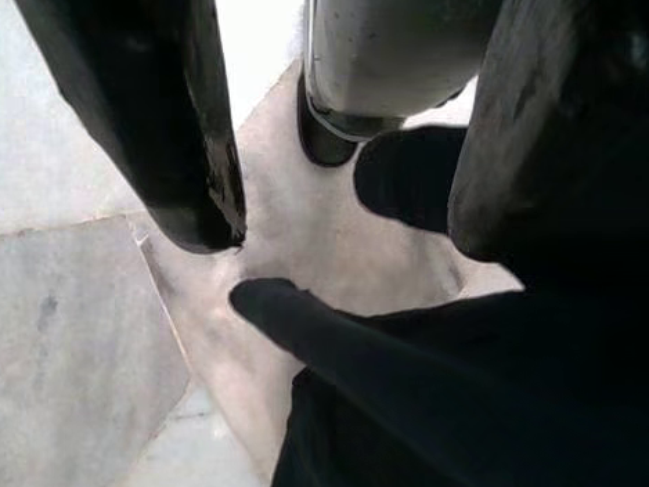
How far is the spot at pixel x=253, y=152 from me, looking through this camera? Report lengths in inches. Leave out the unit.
23.1
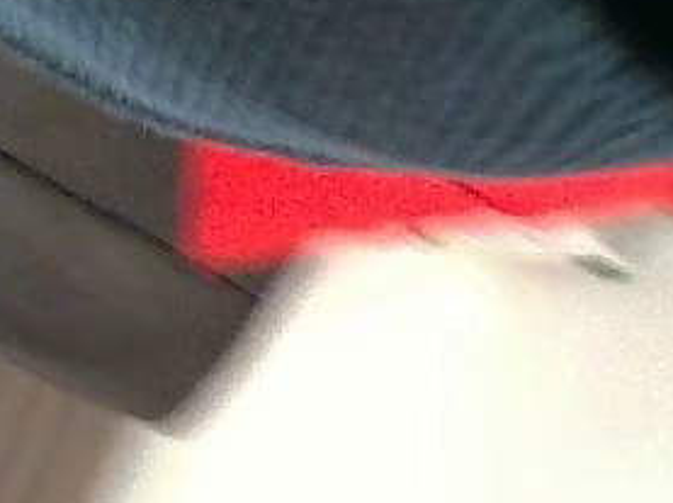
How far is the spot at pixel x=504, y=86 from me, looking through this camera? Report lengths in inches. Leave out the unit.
2.8
